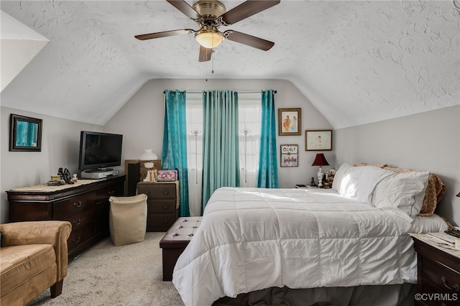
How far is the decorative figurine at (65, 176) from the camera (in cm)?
282.8
